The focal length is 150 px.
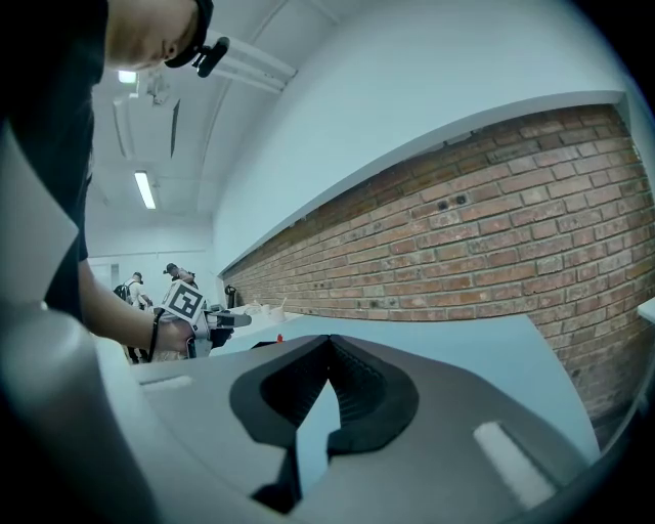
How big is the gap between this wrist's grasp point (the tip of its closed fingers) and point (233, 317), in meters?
0.29

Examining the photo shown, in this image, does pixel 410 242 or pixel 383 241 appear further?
pixel 383 241

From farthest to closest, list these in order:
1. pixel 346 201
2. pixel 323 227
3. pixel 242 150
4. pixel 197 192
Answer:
1. pixel 197 192
2. pixel 242 150
3. pixel 323 227
4. pixel 346 201

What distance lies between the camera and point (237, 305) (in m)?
2.31

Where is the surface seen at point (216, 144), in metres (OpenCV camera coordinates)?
(-1.635, -1.678, 1.607)

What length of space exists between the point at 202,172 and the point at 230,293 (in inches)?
85.58

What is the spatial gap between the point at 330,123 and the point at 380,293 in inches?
33.74

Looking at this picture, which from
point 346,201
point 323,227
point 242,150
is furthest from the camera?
point 242,150

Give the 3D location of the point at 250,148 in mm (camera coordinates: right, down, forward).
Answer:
(-892, -1257, 1390)

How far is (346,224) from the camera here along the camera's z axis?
0.76 m

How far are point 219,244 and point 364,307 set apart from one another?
3107mm

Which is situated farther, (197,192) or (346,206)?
(197,192)

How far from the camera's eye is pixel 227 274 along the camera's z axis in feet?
9.39

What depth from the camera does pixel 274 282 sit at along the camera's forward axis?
1.34 metres

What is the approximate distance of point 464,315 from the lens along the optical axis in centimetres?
42.9

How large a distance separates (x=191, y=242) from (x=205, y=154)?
2.42m

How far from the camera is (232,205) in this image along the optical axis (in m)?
1.84

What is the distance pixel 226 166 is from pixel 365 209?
2.72 meters

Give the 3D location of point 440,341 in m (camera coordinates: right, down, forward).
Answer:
(0.326, 0.236, 0.371)

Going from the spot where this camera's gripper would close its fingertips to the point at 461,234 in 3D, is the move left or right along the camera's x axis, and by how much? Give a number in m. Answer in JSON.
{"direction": "right", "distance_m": 0.451}

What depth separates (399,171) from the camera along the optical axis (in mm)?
553

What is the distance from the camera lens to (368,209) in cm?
67.0

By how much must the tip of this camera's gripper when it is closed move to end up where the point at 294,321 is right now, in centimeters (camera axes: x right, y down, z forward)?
(-21.8, 32.6, 81.3)

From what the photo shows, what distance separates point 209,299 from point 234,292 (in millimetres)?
1763

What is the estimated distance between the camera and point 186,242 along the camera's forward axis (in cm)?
303.6

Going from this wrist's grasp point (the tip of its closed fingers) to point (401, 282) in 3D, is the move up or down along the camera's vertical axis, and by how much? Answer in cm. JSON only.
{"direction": "down", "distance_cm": 3.5}
